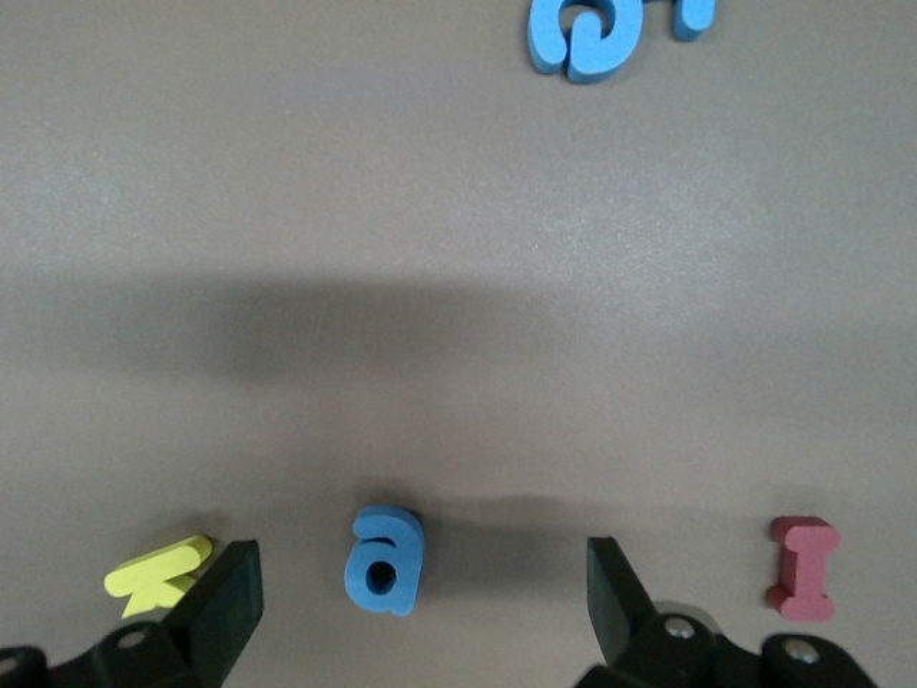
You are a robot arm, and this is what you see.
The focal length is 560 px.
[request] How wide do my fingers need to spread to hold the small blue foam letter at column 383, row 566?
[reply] About 2.3 cm.
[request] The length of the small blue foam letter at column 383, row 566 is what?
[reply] I'd guess 3.4 cm.
